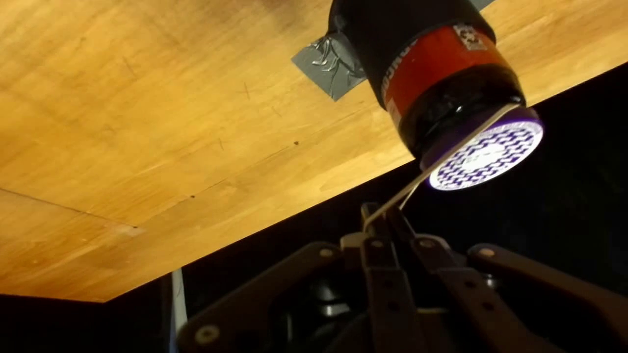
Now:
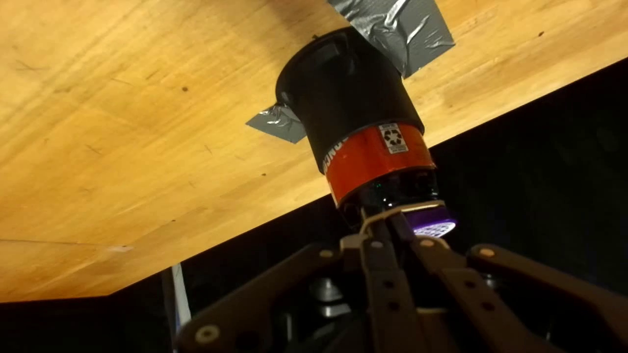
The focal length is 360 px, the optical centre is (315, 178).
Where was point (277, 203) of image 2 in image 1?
[303, 190]
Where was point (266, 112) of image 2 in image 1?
[315, 44]
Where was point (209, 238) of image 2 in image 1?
[224, 231]
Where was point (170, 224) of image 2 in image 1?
[189, 201]
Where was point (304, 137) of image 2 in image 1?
[347, 92]
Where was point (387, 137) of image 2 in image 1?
[464, 36]
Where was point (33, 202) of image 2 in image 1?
[51, 137]
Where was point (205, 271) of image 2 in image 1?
[208, 291]
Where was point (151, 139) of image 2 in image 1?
[191, 63]
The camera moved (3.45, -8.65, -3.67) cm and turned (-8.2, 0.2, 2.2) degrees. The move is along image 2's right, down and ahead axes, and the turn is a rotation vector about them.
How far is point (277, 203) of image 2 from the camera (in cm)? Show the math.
In image 1: (303, 190)
Lens distortion: small
With the camera's turn undone = (303, 190) rotated by (8.2, -0.2, -2.2) degrees = (301, 139)
Disparity in y = 139 - 203 = -64 px
Pixels from centre = 139 - 178 = -39 px
Depth = (focal length * move down - pixels from centre * move ahead) / disparity = (360 * (-8.65) - (-39) * (-3.67)) / (-64) = (-3114 - 143.13) / (-64) = -3257.13 / (-64) = 50.9 cm
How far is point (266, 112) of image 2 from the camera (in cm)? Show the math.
In image 1: (315, 44)
Lens distortion: small
With the camera's turn undone = (315, 44) rotated by (8.2, -0.2, -2.2) degrees = (307, -18)
Disparity in y = -18 - 112 = -130 px
Pixels from centre = -18 - 178 = -196 px
Depth = (focal length * move down - pixels from centre * move ahead) / disparity = (360 * (-8.65) - (-196) * (-3.67)) / (-130) = (-3114 - 719.32) / (-130) = -3833.32 / (-130) = 29.5 cm
